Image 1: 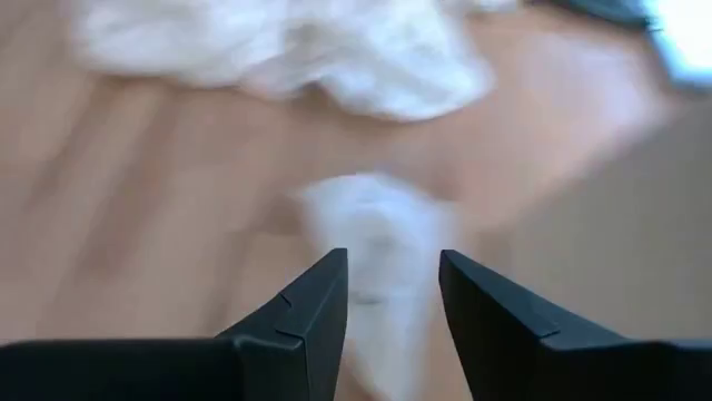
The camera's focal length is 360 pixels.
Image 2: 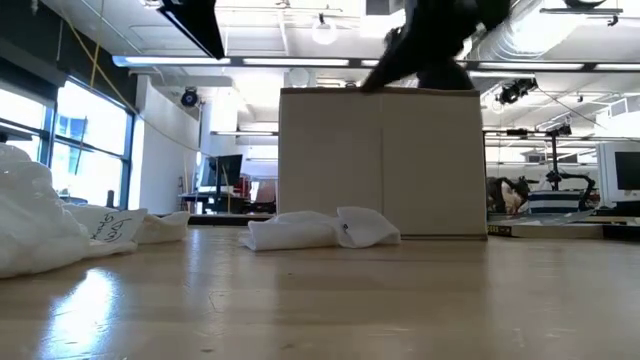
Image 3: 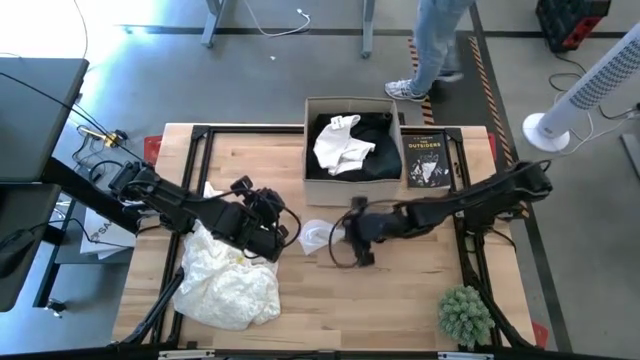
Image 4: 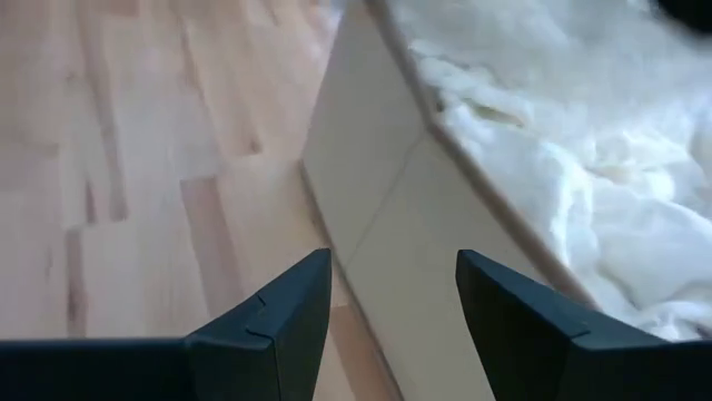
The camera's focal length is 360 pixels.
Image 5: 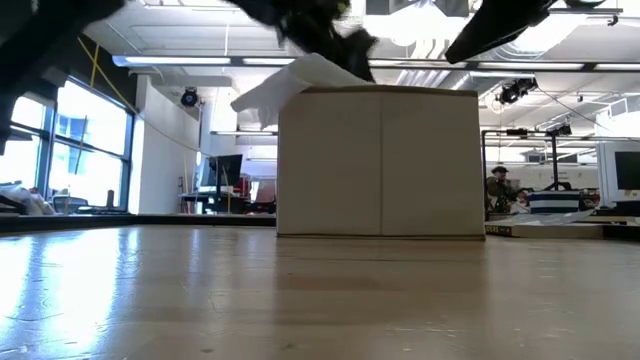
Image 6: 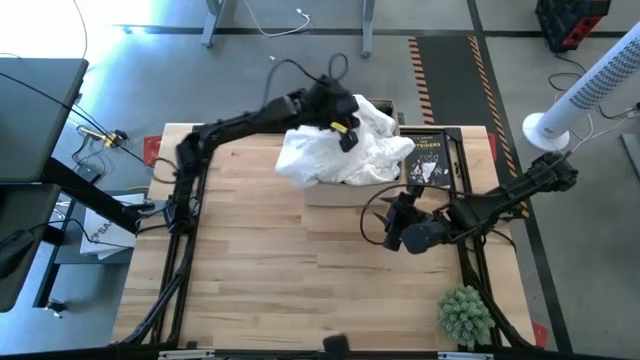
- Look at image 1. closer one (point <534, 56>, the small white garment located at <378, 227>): small white garment located at <378, 227>
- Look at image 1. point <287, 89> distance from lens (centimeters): 31
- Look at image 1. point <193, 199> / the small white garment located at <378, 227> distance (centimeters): 13
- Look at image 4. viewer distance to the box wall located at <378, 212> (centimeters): 26
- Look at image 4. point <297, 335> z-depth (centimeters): 7
